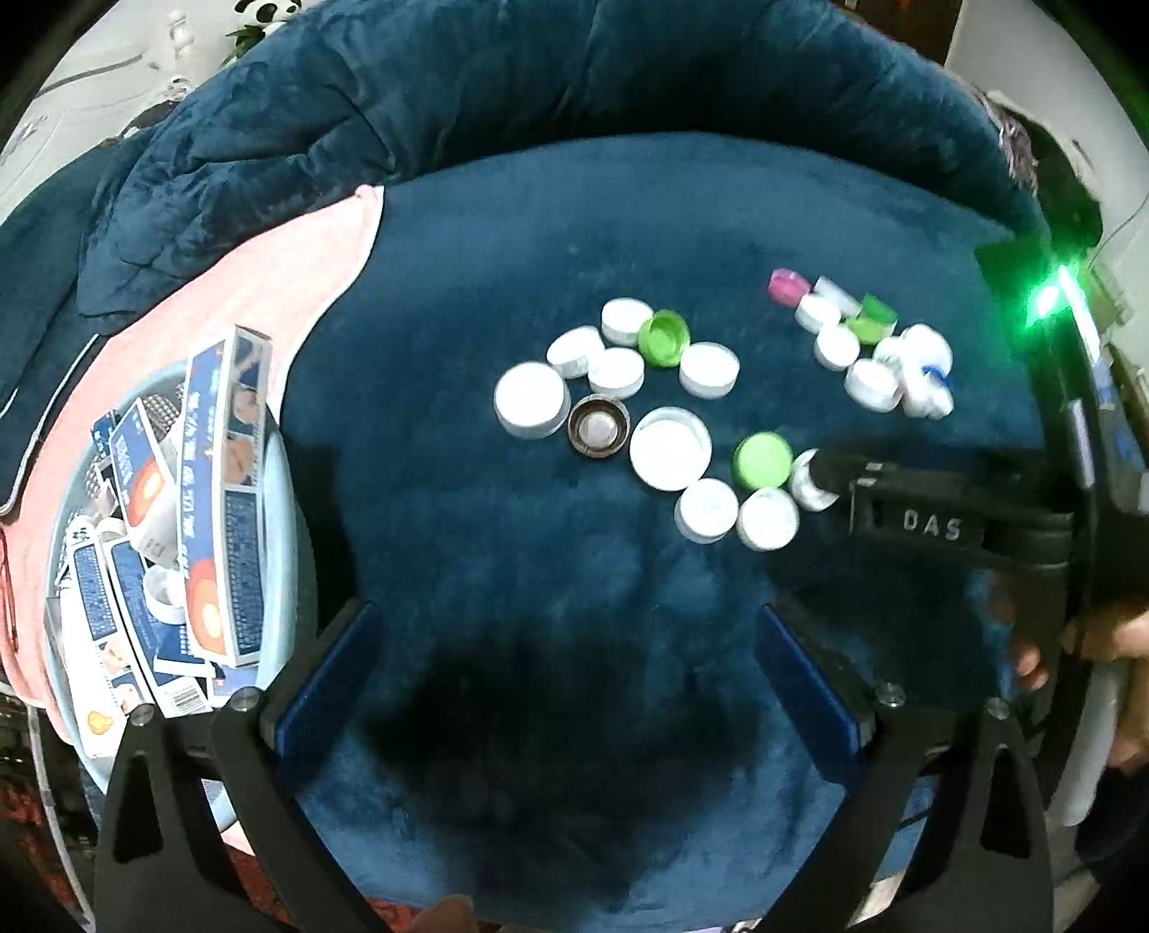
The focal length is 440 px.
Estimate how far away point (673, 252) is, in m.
0.313
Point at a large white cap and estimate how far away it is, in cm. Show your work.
Pixel: (532, 396)
Edge pixels: (495, 409), (568, 391)
Apparent size = √((568 − 495)² + (409 − 391)²) = 75 px
Real size ≈ 4.0 cm
Distance from the camera = focal length × real size / apparent size = 440 × 4.0 / 75 = 23.5 cm
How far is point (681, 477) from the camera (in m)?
0.217
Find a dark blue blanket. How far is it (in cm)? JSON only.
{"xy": [568, 743], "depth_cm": 17.6}
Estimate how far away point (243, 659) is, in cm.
12.0
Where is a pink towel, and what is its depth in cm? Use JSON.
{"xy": [273, 286], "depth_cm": 33.0}
